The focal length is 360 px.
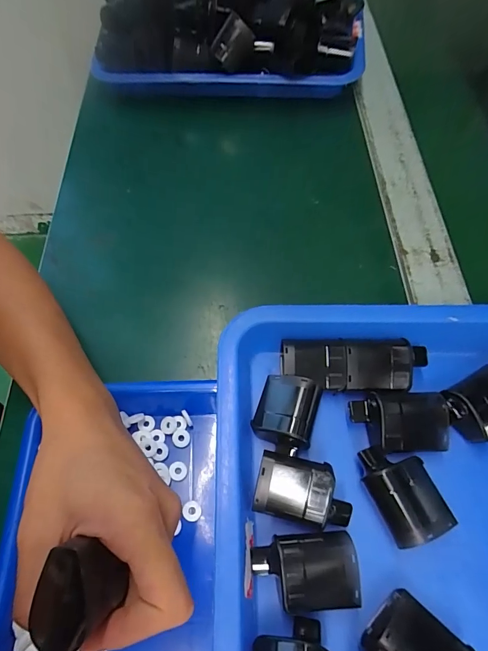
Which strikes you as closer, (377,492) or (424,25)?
(377,492)

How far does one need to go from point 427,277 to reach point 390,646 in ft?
0.954

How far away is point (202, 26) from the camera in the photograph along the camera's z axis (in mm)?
470

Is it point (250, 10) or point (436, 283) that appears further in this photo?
point (250, 10)

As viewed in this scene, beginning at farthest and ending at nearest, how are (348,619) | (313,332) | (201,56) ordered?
(201,56), (313,332), (348,619)

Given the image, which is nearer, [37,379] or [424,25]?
[37,379]

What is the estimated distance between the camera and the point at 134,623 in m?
0.129

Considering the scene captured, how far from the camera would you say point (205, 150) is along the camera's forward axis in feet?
1.646

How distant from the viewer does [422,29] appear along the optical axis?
0.944 meters

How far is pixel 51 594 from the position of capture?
11.8 cm

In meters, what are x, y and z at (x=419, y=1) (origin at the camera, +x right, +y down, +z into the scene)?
(0.340, -0.637, 0.875)

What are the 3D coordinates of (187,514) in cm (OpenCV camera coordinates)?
(-4.0, 13.3, 23.6)

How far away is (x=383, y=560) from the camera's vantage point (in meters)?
0.207

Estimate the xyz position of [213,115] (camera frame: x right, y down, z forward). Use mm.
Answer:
(-45, -260, 500)

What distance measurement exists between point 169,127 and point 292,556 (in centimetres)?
49.7

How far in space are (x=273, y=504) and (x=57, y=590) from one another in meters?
0.122

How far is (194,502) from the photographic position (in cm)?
23.9

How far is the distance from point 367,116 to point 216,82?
184mm

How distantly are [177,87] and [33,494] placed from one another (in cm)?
49.1

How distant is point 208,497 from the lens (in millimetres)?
242

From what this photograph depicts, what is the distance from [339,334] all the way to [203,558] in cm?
17.9

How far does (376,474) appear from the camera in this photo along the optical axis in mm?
210

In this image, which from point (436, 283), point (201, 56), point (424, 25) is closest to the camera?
point (436, 283)
